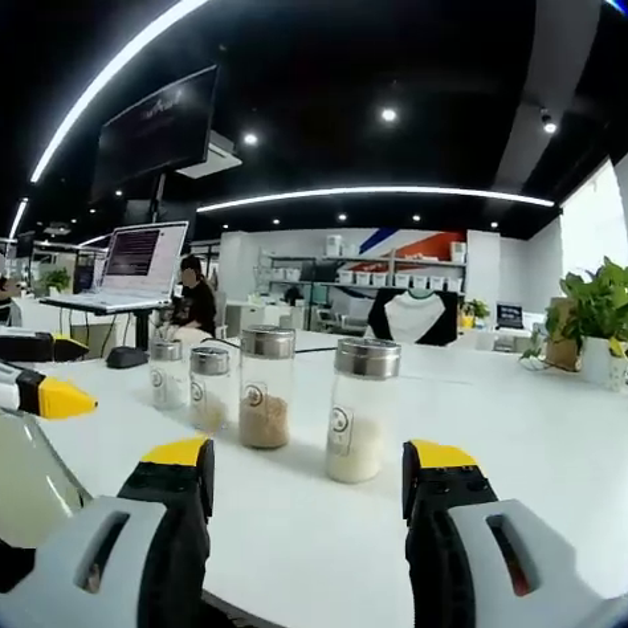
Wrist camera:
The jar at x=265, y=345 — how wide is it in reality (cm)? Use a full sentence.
The jar at x=265, y=345 has a width of 4.9 centimeters.
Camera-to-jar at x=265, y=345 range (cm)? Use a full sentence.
The jar at x=265, y=345 is at a depth of 25.4 centimeters.
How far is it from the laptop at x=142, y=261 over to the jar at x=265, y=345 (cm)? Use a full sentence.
distance from the laptop at x=142, y=261 to the jar at x=265, y=345 is roughly 73.0 centimeters
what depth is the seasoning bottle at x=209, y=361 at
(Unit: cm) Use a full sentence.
Seen from the camera, the seasoning bottle at x=209, y=361 lies at a depth of 28.5 centimeters.
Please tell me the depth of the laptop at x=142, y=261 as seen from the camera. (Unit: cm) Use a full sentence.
The laptop at x=142, y=261 sits 76.4 centimeters from the camera.
